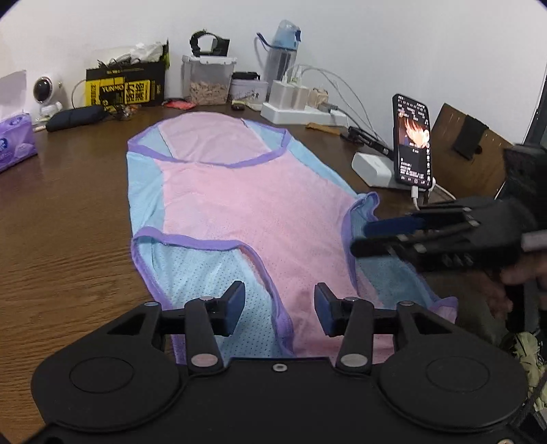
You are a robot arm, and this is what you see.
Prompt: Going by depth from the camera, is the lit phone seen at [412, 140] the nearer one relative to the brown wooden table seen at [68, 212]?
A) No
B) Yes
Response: A) No

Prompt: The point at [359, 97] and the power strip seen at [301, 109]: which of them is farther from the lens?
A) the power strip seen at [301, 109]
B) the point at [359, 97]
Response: B) the point at [359, 97]

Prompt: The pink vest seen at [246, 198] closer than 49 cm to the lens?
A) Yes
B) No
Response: A) Yes

